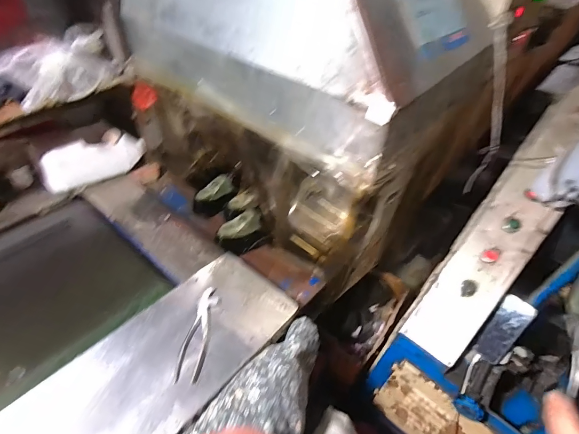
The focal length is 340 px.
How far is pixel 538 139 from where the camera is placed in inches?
34.37

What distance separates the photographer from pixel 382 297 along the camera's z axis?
1263mm

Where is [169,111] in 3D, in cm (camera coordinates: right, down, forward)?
(-33.2, -29.2, 90.7)

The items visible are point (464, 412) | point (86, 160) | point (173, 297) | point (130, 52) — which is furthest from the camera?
point (86, 160)

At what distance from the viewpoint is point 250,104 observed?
681mm

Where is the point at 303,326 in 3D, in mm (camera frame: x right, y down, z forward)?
(27, 216, 678)

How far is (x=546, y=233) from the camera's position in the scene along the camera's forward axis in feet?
2.622

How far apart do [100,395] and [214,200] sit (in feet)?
1.843

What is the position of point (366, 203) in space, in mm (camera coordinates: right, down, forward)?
(147, -27, 661)

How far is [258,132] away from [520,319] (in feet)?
2.402

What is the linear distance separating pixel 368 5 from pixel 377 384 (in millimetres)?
978

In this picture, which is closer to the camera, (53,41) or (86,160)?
(53,41)

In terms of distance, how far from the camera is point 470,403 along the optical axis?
2.462ft

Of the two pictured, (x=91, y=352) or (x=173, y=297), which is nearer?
(x=91, y=352)

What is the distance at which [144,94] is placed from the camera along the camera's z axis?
0.900m

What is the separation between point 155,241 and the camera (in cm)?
83.6

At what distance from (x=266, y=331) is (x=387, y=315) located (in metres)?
0.688

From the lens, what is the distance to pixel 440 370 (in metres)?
0.829

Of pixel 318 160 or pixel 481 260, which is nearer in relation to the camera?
pixel 318 160

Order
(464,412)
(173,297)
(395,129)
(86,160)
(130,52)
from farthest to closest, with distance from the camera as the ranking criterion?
(86,160), (130,52), (464,412), (173,297), (395,129)

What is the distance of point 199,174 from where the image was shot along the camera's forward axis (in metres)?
1.130

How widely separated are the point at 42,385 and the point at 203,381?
0.265m

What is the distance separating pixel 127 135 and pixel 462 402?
110.1 cm
